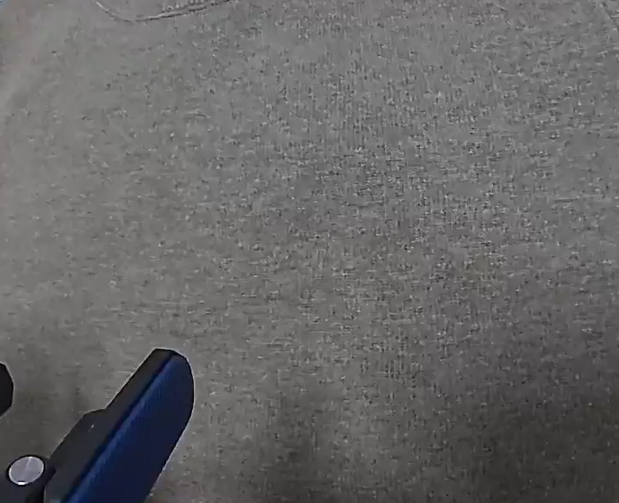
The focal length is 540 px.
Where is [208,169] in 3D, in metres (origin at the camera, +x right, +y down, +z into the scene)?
(-0.040, -0.031, 0.203)

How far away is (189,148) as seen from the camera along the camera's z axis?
209 millimetres

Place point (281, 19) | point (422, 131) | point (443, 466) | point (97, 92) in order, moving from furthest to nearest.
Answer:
point (97, 92), point (281, 19), point (422, 131), point (443, 466)

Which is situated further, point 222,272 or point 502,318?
point 222,272

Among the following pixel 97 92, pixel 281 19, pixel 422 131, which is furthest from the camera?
pixel 97 92

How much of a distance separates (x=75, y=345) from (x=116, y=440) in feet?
0.474

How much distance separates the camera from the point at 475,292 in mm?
159

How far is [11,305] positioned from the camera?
24.0cm

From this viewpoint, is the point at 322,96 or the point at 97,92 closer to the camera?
the point at 322,96

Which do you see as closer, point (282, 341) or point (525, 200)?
point (525, 200)

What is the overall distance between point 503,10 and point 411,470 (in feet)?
0.527

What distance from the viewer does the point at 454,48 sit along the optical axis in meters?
0.175

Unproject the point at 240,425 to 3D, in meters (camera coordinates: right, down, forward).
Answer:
(-0.026, 0.060, 0.179)

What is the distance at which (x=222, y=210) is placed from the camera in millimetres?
196

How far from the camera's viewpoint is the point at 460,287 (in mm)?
161

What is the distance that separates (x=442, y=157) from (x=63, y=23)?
0.231 m

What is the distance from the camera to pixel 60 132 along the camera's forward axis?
0.247 m

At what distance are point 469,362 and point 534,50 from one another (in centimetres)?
10.8

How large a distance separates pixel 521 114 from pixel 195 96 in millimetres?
132

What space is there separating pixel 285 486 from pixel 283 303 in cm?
6.3

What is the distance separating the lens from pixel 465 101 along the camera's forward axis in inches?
6.72

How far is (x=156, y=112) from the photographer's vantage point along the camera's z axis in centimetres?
22.3

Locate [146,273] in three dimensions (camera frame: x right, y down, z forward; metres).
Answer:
(-0.065, 0.010, 0.206)
